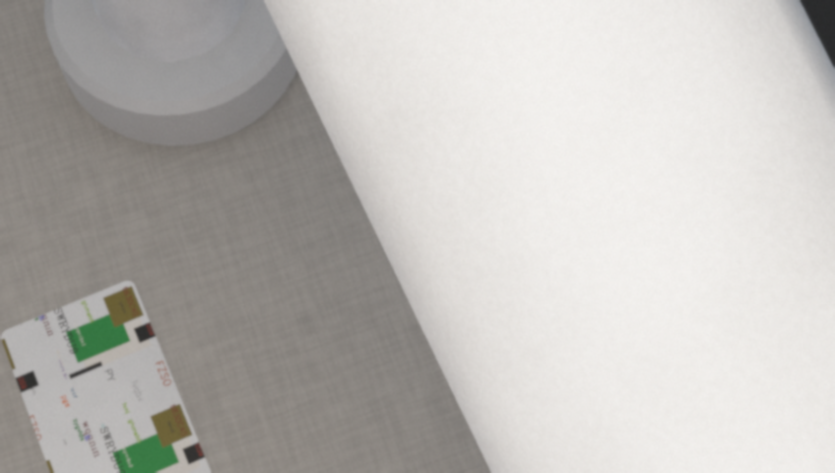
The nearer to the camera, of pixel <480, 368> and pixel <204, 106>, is pixel <480, 368>.
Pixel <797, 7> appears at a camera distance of 181 millimetres.
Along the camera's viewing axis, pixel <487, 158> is 165 millimetres out.
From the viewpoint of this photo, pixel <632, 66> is 162 millimetres away.
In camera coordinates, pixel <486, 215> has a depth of 167 millimetres.
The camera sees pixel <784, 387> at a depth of 160 millimetres.
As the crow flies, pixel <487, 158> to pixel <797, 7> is 44 millimetres.
